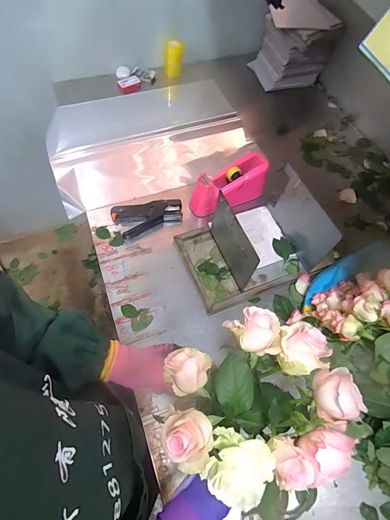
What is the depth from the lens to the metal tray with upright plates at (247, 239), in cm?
67.8
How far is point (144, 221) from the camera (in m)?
0.743
